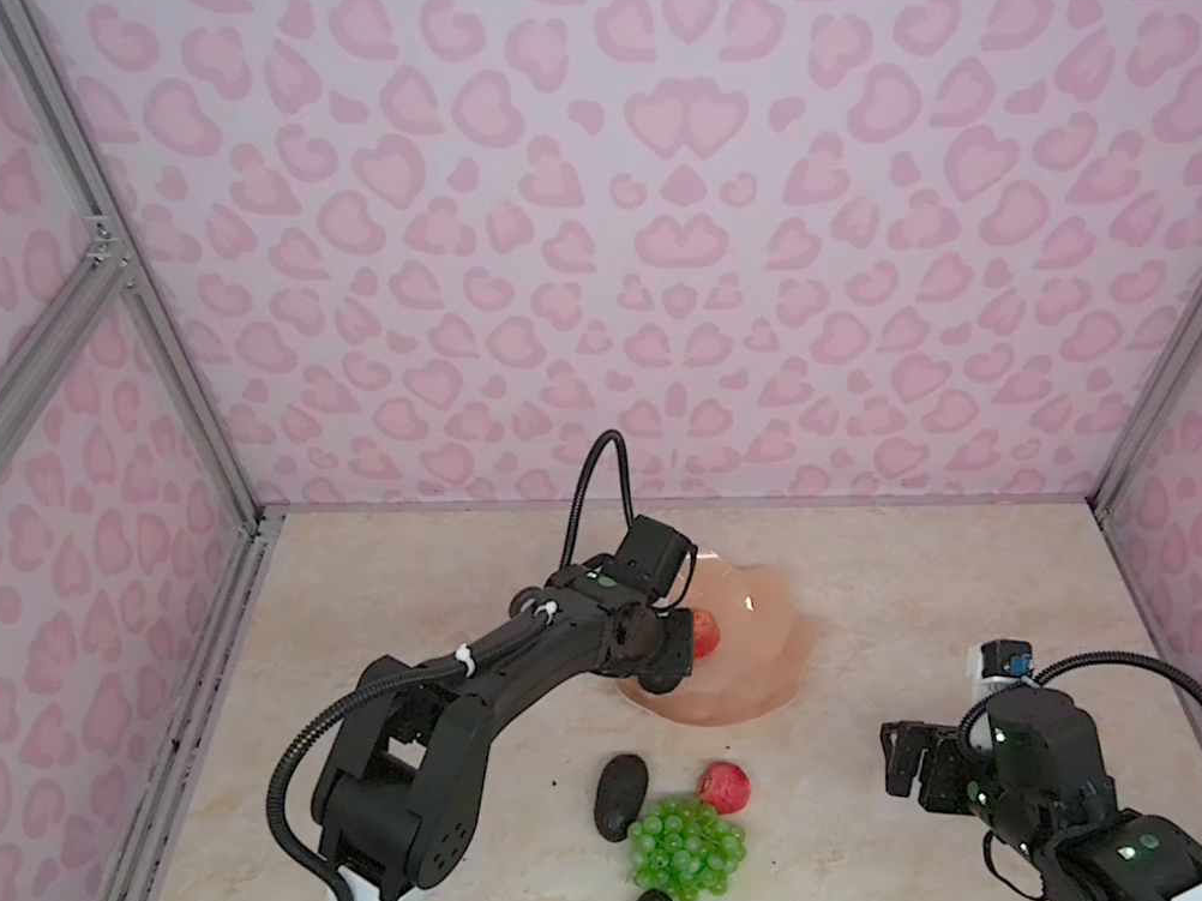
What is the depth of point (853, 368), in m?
1.108
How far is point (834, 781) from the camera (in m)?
0.975
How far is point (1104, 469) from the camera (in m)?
1.225
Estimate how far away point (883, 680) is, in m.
1.061
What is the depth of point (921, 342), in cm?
108.2
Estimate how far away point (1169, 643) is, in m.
1.140
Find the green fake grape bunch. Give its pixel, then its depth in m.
(683, 848), 0.860 m
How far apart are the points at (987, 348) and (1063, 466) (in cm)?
24.3
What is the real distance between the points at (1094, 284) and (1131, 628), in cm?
41.3
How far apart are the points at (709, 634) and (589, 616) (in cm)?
35.5
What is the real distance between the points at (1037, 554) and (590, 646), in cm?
74.8
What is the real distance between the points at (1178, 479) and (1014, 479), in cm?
19.8
